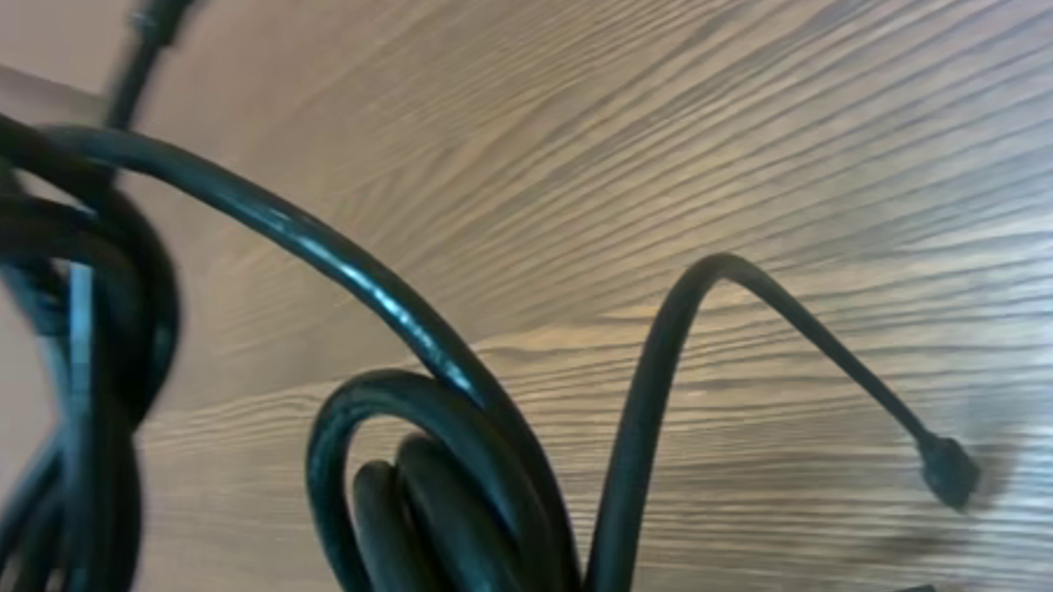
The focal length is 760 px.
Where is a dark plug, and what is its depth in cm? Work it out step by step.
Location: (951, 471)
Edges: (925, 442), (969, 496)
Size in pixels = sqrt((969 - 925)^2 + (496 - 442)^2) = 70 px
Actual size: about 2.3 cm
Depth = focal length * actual size / size in pixels = 760 * 2.3 / 70 = 25.0 cm
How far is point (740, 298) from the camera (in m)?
0.313
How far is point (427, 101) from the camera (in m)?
0.459
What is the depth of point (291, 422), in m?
0.543
